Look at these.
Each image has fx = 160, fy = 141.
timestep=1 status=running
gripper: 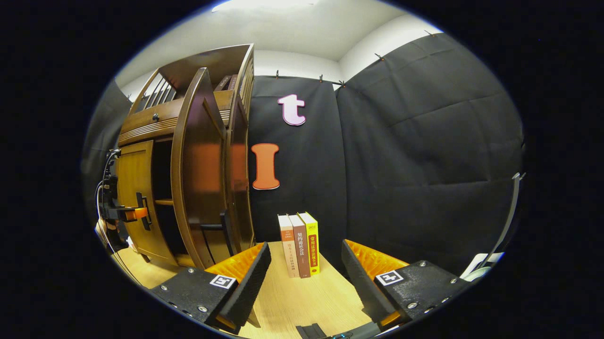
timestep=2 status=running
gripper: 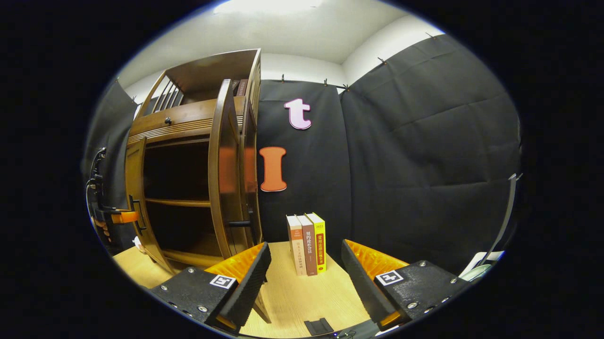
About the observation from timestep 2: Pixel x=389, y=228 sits 722mm from the camera.
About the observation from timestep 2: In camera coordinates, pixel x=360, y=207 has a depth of 979mm.
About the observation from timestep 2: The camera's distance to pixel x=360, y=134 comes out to 1011mm.
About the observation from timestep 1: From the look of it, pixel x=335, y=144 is 1035mm from the camera.
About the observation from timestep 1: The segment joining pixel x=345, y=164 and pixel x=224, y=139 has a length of 850mm.
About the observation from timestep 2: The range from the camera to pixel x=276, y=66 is 1717mm.
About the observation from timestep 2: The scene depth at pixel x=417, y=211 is 573mm.
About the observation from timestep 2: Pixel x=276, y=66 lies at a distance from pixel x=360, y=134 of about 1863mm.
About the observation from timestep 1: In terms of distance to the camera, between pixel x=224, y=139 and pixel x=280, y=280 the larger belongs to pixel x=280, y=280.
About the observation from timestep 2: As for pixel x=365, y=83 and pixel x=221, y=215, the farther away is pixel x=365, y=83.
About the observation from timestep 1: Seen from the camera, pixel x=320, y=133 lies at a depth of 1021mm.
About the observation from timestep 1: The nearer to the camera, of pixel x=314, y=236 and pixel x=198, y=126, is pixel x=198, y=126.
